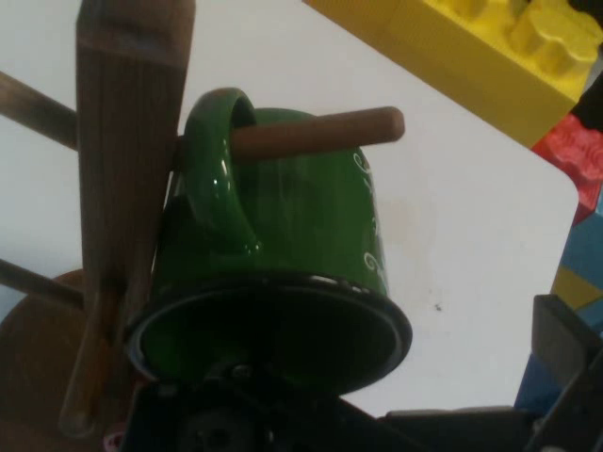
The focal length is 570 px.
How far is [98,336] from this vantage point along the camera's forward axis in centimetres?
17.9

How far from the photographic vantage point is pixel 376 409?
404mm

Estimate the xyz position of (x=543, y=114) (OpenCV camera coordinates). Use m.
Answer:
(0.353, -0.163, 0.842)

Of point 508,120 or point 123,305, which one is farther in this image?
point 508,120

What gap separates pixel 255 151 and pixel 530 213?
458 millimetres

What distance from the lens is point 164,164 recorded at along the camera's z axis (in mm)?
138

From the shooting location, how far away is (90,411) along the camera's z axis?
0.153 meters

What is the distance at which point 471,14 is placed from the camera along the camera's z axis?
80.4cm

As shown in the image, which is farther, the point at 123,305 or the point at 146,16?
the point at 123,305

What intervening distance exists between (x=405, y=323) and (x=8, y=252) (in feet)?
1.012

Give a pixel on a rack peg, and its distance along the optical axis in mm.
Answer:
(315, 132), 137 mm

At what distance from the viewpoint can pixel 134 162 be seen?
13.6 cm

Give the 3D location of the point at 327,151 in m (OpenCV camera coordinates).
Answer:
(0.006, -0.018, 0.140)

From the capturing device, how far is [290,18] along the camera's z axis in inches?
22.21

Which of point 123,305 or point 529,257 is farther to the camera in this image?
point 529,257

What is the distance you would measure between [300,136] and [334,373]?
9.9 centimetres

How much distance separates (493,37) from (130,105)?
2.606 ft

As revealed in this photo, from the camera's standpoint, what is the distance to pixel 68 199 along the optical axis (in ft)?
1.339
